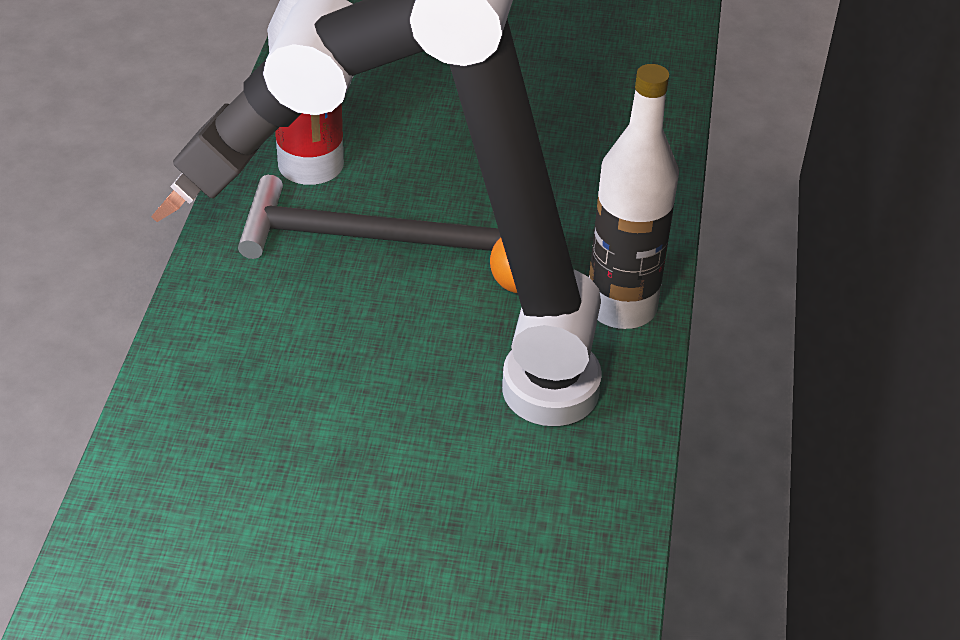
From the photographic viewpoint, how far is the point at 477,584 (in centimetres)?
141.9

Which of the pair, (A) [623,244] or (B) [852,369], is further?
(B) [852,369]

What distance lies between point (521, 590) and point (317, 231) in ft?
1.671

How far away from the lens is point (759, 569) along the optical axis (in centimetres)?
235.0

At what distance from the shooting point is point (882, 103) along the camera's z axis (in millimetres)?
2038

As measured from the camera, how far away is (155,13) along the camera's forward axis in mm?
3299

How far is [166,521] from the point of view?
1.457 m

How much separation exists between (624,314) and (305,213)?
36.9 centimetres

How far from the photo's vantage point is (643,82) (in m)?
1.456

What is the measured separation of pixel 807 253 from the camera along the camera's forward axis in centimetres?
267.2

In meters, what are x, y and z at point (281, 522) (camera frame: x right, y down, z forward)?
(-0.184, 0.188, 1.460)

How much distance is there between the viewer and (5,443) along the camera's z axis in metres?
2.474

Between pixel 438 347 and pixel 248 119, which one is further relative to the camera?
pixel 438 347

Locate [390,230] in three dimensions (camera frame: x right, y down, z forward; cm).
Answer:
(-9.8, -9.8, 171.6)

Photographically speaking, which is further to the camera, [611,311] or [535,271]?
[611,311]

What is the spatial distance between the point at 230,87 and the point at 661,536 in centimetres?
191.3

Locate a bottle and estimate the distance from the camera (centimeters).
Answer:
(635, 209), 153.3 centimeters

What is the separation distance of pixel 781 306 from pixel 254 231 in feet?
4.261
